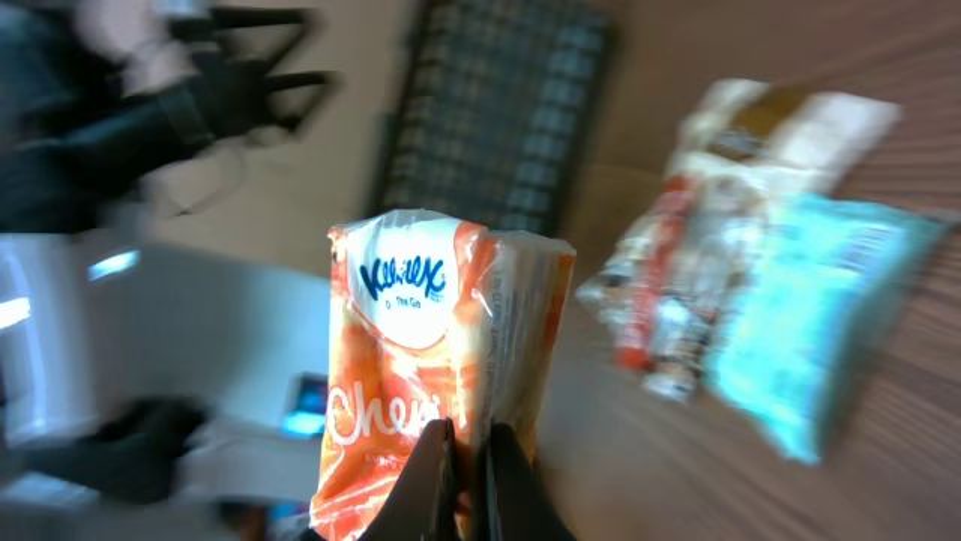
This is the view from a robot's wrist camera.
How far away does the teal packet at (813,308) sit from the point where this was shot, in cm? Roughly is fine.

25 cm.

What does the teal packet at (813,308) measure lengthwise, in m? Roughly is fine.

0.13 m.

